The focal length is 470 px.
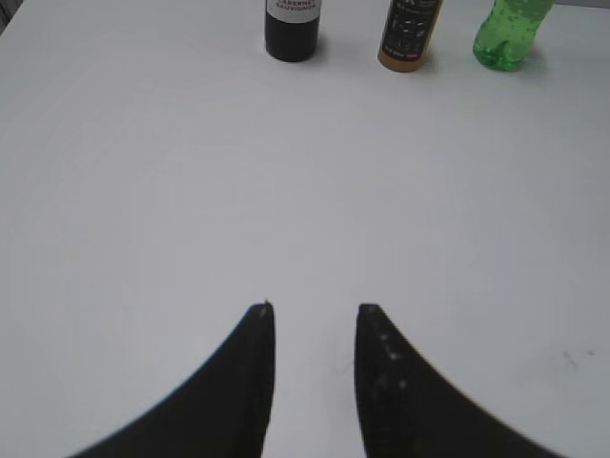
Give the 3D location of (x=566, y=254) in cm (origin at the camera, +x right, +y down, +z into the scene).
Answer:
(22.0, 3.3, 40.1)

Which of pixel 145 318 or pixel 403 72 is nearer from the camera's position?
pixel 145 318

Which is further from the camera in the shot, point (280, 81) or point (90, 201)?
point (280, 81)

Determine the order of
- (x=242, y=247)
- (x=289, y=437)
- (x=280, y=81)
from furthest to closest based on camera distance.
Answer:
1. (x=280, y=81)
2. (x=242, y=247)
3. (x=289, y=437)

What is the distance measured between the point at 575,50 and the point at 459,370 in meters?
0.45

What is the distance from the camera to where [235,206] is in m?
0.42

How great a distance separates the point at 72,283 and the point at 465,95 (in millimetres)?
431

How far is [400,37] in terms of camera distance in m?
0.50

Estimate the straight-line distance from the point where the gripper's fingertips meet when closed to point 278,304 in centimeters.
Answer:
24.7

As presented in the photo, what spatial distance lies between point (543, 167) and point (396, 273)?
19.9 cm

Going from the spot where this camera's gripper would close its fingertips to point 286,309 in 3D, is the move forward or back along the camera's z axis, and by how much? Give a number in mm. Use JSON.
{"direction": "forward", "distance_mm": 240}

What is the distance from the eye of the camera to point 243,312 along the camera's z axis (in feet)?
1.17

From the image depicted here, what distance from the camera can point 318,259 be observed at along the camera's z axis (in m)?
0.39

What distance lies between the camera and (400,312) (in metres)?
0.36

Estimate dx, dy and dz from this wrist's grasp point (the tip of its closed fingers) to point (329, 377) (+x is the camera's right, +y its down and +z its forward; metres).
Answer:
(0.013, 0.082, 0.212)

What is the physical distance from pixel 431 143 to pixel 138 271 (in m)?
0.30

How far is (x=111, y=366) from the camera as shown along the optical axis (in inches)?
13.02

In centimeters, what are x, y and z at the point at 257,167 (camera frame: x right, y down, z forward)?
(-4.8, -4.6, 44.7)

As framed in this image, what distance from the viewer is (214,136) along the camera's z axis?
1.539 feet

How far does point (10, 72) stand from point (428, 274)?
0.49 metres

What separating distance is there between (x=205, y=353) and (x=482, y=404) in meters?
0.20

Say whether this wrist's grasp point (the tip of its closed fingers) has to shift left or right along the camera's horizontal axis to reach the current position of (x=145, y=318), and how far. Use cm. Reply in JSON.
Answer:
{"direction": "left", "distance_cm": 12.4}

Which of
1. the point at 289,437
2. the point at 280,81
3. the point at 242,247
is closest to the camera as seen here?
the point at 289,437

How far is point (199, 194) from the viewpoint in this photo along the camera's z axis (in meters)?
0.42

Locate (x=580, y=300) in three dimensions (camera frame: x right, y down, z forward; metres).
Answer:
(0.217, 0.067, 0.375)

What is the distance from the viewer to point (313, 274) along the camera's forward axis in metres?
0.38

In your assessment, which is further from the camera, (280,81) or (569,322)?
(280,81)
